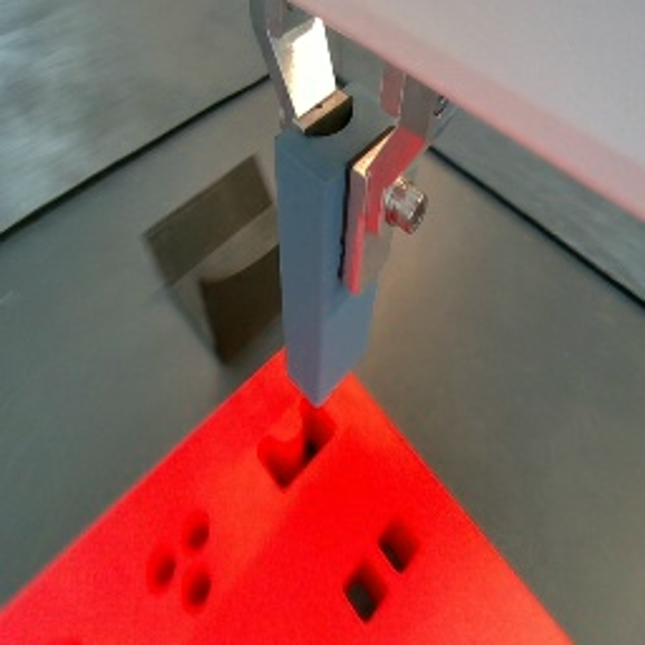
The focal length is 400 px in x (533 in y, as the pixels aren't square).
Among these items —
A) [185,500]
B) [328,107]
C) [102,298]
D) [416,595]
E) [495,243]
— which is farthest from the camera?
[495,243]

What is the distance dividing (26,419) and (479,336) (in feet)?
1.152

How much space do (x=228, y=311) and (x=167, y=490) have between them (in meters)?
0.103

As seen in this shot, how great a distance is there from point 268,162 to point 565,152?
38.8cm

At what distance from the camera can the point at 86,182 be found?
412 mm

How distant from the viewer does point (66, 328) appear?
32.5 cm

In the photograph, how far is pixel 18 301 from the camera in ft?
1.113

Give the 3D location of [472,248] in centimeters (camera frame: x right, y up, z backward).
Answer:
(14.6, 5.4, -36.4)

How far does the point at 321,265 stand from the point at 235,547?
127 mm

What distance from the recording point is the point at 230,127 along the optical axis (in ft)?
1.488

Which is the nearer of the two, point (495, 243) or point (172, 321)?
point (172, 321)

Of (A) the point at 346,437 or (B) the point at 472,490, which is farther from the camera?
(B) the point at 472,490

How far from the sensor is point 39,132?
378 millimetres

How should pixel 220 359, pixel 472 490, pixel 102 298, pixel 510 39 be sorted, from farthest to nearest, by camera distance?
pixel 102 298, pixel 220 359, pixel 472 490, pixel 510 39

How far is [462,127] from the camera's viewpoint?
1.343ft

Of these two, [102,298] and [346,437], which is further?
[102,298]

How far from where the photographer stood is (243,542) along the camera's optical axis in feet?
0.661

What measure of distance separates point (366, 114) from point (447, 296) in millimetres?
232

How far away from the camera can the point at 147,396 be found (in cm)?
29.6

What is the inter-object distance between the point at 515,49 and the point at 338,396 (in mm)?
190

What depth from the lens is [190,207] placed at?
33.9 centimetres

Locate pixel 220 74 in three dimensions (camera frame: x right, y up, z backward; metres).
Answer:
(-0.112, 0.223, -0.464)

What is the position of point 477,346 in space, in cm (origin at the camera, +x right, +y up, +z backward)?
(13.0, -1.3, -31.6)
